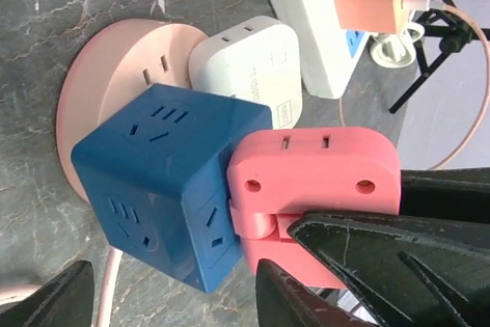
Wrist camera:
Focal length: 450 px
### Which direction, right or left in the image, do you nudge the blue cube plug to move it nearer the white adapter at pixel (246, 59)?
Right.

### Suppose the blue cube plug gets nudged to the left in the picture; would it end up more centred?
No.

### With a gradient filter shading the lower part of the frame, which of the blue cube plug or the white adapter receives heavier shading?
The blue cube plug.

